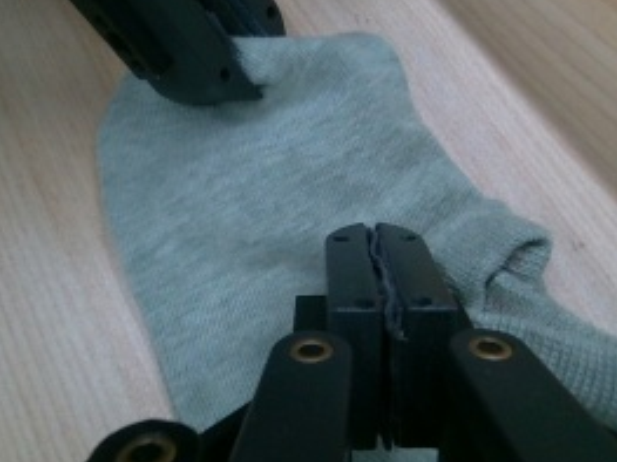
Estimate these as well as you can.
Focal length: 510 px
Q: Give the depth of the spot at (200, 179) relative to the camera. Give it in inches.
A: 4.3 inches
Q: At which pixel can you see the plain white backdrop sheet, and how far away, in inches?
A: not in frame
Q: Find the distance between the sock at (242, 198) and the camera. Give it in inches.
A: 4.1 inches
